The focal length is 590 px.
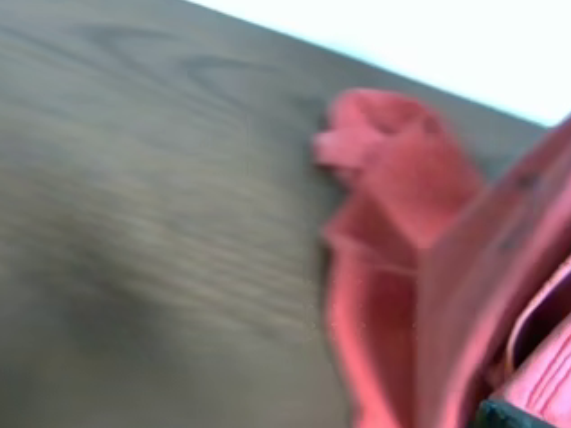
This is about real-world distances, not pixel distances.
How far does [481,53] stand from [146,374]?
1.636 feet

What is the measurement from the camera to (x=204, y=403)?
355 mm

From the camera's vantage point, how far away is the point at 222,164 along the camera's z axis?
18.87 inches

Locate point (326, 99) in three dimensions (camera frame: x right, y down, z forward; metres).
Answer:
(0.037, -0.112, 0.589)

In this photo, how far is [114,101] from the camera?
0.468m

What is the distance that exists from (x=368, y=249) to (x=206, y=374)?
17.2 centimetres

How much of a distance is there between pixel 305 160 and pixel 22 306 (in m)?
0.277

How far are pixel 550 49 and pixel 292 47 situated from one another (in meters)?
0.266

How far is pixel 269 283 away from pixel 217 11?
31.3 cm

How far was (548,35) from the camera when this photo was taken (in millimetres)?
642

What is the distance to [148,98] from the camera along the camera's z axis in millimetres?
488

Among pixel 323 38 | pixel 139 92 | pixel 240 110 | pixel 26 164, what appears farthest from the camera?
pixel 323 38

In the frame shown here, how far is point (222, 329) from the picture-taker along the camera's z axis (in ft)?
1.282

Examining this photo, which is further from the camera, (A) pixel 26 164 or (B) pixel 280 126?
(B) pixel 280 126

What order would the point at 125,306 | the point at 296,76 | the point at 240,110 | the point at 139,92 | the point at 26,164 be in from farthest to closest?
the point at 296,76, the point at 240,110, the point at 139,92, the point at 26,164, the point at 125,306

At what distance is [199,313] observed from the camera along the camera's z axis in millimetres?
389

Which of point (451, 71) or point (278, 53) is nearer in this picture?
point (278, 53)

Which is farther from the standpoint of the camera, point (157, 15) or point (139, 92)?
point (157, 15)

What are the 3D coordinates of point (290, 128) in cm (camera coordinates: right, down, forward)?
(0.2, -7.7, 54.2)

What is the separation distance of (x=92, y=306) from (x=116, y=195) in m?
0.093

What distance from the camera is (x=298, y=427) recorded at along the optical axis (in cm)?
37.5

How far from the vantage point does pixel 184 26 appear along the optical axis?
22.17 inches

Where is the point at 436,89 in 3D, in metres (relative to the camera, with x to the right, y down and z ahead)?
(0.163, -0.138, 0.684)
